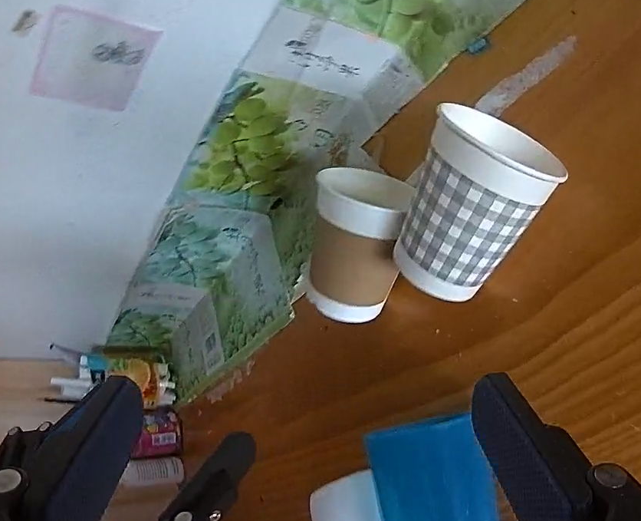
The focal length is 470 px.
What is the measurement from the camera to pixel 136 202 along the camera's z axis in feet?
1.273

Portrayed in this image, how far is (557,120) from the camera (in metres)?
0.222

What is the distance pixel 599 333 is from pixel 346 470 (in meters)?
0.224

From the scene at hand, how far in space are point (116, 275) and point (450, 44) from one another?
0.402 meters

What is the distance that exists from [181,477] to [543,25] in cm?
69.3

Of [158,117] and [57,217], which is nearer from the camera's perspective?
[158,117]

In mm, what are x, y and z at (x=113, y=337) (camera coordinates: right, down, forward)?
(-293, 110, 620)

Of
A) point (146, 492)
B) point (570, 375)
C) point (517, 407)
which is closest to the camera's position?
point (517, 407)

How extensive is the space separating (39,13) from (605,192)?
0.320m

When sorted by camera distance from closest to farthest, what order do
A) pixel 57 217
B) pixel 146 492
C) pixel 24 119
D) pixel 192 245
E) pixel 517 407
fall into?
1. pixel 517 407
2. pixel 24 119
3. pixel 57 217
4. pixel 192 245
5. pixel 146 492

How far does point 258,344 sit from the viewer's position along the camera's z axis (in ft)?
1.515

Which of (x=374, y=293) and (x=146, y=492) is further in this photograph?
(x=146, y=492)

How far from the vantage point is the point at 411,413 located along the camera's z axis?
0.976 ft

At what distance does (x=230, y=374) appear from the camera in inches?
20.12

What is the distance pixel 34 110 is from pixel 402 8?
0.261 meters

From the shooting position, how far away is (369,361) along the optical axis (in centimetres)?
33.4

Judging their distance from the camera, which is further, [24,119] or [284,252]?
[284,252]

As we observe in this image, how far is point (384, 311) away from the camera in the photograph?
325 mm

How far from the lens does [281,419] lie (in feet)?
1.387

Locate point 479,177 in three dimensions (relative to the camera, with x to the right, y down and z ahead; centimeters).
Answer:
(7.0, -3.6, 19.7)

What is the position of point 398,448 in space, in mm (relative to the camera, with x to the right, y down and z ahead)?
(40, 96, 226)

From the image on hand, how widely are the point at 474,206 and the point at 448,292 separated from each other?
0.052m

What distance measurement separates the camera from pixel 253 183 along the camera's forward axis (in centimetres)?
41.3
